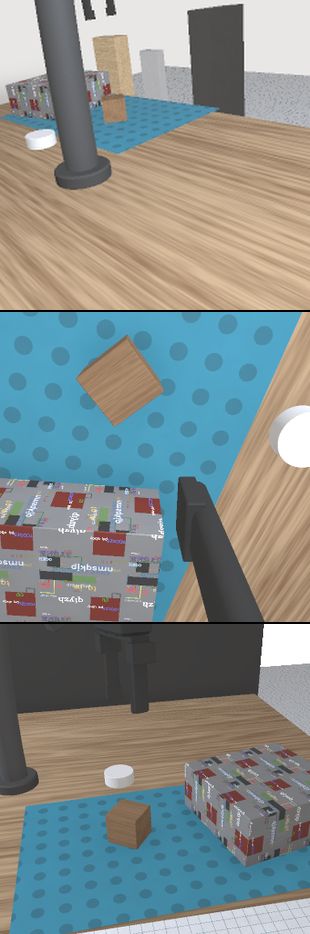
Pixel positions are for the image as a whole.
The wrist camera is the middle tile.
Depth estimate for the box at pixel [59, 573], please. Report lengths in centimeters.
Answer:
About 32.2 centimeters
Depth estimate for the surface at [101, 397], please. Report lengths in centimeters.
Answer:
About 28.1 centimeters
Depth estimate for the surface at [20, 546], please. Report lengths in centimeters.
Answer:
About 30.5 centimeters
